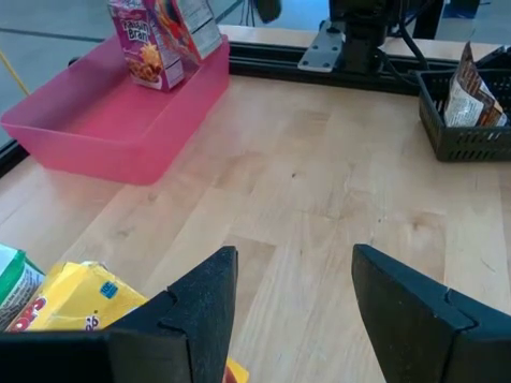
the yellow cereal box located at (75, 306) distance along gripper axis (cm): 3.9
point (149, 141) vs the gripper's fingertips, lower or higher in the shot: higher
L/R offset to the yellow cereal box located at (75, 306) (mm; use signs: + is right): -98
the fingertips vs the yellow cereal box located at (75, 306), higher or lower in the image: higher
